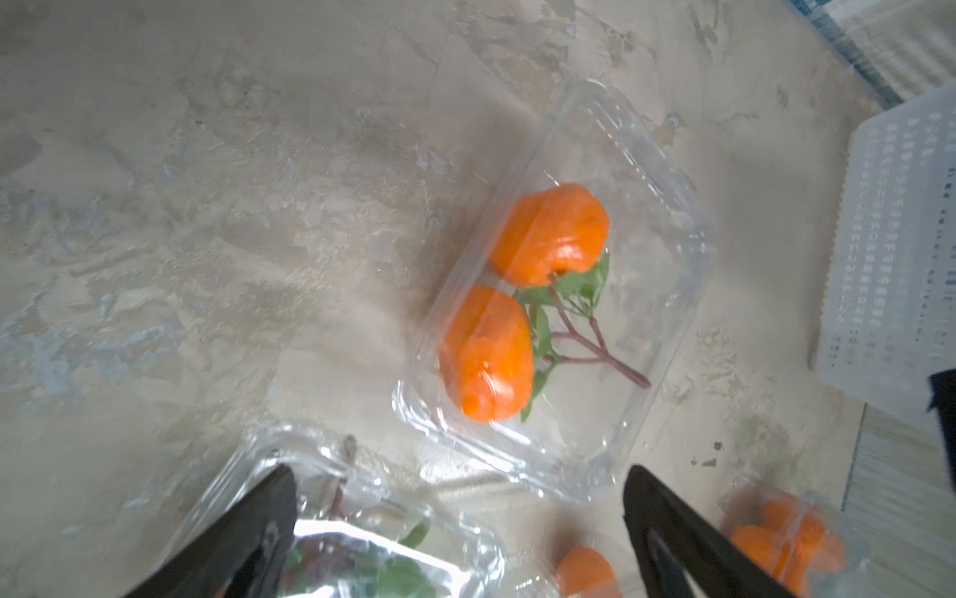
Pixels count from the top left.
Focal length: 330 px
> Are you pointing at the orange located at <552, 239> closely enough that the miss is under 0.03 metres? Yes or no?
no
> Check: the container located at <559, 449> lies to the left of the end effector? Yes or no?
no
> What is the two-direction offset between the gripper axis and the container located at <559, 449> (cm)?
right: 7.1 centimetres / down: 12.2 centimetres
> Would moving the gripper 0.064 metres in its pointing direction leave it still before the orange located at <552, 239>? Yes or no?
yes
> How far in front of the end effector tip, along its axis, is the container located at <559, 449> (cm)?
10.8 centimetres
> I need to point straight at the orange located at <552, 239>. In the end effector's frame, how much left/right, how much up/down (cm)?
right: 4.3 centimetres / up: 3.6 centimetres
